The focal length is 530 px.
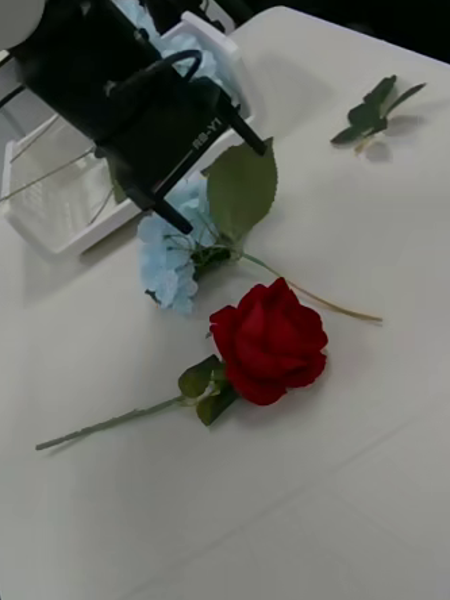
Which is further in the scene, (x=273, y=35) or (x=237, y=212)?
(x=273, y=35)

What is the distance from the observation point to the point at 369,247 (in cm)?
49.4

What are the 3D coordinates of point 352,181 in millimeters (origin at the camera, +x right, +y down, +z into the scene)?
(134, -125, 567)

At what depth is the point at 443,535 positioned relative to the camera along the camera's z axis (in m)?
0.31

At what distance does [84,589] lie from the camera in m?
0.41

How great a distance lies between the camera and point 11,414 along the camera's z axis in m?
0.60

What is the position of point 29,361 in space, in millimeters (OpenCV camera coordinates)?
(-243, 77, 652)

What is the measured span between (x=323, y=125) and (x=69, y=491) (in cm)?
51.0

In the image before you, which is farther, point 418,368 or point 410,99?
point 410,99

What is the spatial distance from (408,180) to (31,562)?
1.628 feet

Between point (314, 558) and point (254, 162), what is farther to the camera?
point (254, 162)

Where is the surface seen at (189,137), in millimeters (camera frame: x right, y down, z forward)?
(-28, -131, 430)

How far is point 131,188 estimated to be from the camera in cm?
44.8

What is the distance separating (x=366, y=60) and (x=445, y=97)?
0.573 ft

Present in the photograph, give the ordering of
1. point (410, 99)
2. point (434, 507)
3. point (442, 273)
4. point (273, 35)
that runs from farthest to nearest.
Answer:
point (273, 35) > point (410, 99) > point (442, 273) > point (434, 507)

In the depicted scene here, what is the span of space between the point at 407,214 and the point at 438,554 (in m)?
0.30

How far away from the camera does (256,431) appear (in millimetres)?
425

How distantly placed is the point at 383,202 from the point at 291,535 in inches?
12.77

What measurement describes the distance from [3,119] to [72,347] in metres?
1.97

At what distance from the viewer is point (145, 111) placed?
0.40 m

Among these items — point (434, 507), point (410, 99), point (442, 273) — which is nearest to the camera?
point (434, 507)

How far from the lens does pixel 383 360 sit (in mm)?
410

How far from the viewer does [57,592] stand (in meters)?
0.42
